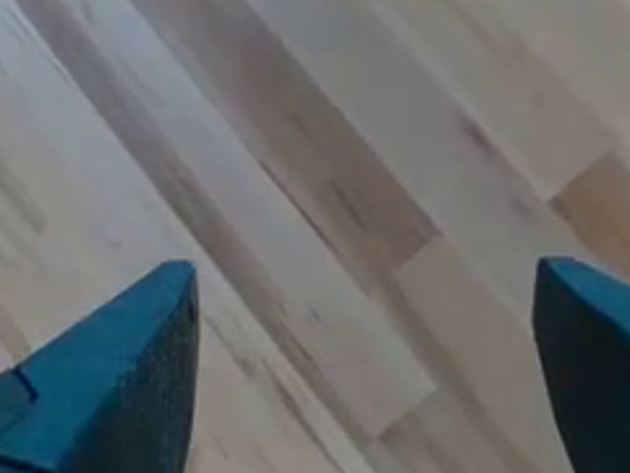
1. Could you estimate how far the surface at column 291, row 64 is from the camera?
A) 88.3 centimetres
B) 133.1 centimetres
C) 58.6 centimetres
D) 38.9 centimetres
D)
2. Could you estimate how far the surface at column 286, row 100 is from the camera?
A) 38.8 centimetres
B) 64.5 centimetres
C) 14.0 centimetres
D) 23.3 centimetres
A)
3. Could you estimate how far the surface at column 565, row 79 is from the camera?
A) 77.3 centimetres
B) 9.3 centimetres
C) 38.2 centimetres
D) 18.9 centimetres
C)
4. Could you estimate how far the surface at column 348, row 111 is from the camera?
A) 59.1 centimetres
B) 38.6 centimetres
B)
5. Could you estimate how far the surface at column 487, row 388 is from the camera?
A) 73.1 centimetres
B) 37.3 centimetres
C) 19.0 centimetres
B)
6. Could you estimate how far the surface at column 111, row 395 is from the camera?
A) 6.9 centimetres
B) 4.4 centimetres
A)
